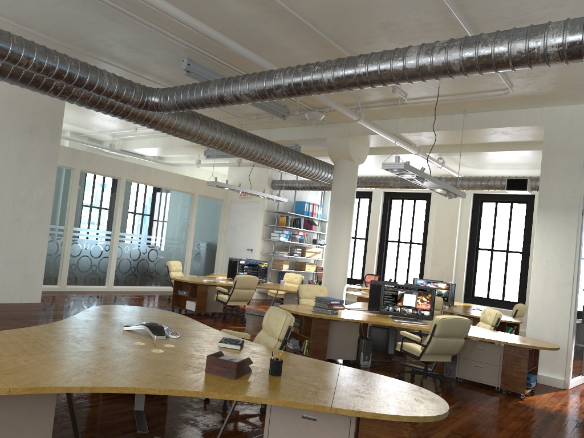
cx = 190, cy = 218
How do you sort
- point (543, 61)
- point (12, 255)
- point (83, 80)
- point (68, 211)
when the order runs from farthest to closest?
point (68, 211)
point (12, 255)
point (83, 80)
point (543, 61)

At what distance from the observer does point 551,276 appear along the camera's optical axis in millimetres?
8002

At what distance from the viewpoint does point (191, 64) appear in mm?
7921

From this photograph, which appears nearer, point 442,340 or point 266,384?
point 266,384

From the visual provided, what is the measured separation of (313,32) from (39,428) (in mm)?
5582

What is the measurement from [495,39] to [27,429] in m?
4.68

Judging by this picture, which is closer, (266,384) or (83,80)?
(266,384)

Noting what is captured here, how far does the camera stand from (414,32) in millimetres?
6146

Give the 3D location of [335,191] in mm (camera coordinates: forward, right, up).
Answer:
(10989, 3143, 601)

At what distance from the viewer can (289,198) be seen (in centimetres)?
1677

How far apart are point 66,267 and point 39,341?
882cm

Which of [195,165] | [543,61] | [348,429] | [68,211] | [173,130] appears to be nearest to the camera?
[348,429]

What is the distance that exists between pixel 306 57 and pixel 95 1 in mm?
3076

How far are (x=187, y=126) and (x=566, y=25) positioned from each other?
212 inches

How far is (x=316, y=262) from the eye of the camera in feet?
60.0

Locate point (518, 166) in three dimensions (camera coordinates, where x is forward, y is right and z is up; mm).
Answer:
(13083, 8478, 1350)

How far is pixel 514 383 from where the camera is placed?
22.4 ft

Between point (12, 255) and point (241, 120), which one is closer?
point (12, 255)

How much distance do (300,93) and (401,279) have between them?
1907 centimetres

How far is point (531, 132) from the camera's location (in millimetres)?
8755

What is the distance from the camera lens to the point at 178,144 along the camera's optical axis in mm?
14037

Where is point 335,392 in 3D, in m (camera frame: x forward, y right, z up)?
(3.35, 0.95, -1.15)

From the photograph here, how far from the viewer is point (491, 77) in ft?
23.9
